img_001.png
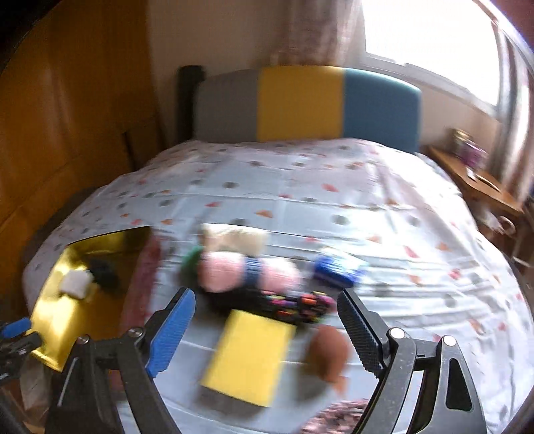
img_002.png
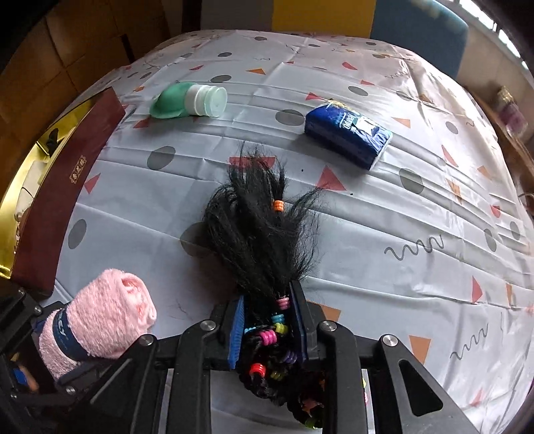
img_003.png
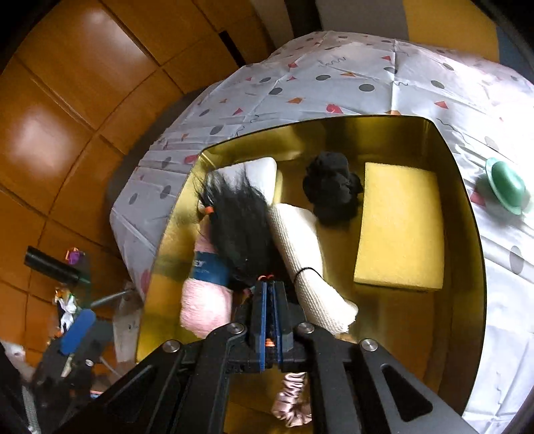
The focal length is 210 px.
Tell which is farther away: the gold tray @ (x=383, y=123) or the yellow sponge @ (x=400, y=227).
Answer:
gold tray
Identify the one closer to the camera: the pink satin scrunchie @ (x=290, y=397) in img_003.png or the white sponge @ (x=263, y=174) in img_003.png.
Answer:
pink satin scrunchie
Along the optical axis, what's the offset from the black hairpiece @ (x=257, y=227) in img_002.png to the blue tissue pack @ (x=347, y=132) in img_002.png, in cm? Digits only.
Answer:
4.1
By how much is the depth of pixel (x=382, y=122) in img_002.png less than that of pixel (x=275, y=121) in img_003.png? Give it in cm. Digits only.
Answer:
9.5
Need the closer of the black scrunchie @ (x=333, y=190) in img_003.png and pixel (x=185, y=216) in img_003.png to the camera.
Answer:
black scrunchie @ (x=333, y=190) in img_003.png
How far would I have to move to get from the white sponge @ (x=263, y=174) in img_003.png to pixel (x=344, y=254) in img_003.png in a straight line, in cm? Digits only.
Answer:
11.5
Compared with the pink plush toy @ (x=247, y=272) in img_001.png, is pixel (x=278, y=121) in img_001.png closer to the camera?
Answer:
No.
